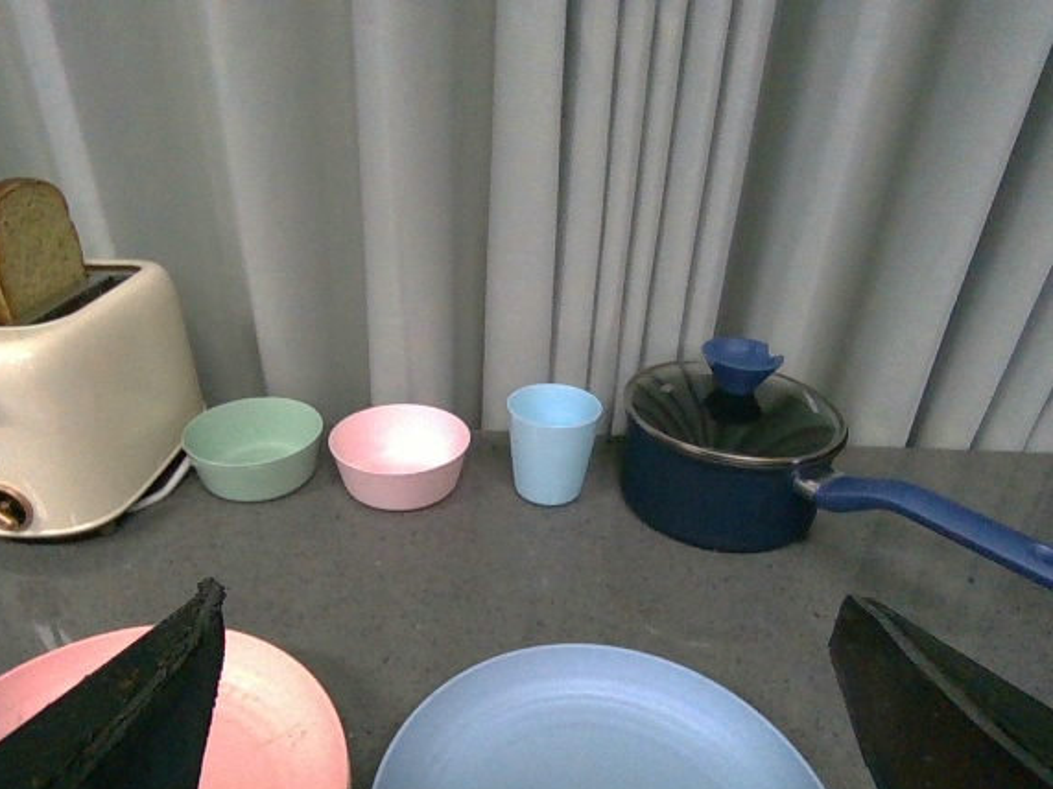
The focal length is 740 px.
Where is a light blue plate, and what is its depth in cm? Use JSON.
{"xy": [611, 786], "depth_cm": 38.2}
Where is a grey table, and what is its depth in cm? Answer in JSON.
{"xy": [428, 572], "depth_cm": 54.2}
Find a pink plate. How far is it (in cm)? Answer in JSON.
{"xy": [272, 736], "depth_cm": 39.9}
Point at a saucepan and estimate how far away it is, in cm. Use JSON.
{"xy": [731, 461], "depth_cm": 51.7}
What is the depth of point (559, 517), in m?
0.604
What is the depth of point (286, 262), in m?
0.652
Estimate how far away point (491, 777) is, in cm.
38.5
